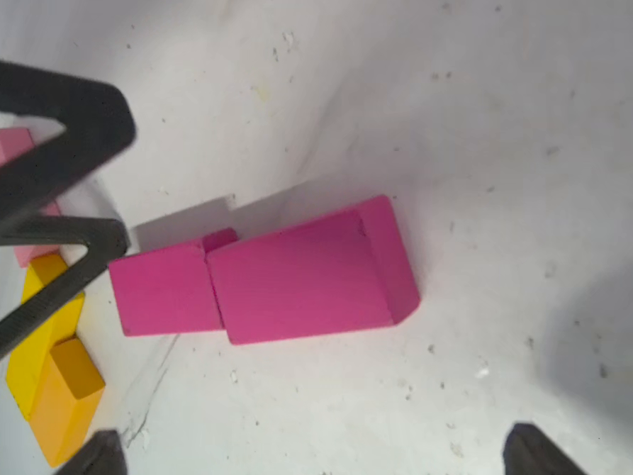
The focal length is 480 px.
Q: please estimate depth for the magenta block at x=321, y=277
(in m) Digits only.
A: 0.13
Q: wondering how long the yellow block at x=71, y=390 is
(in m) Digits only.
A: 0.06
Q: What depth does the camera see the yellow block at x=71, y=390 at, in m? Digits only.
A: 0.23
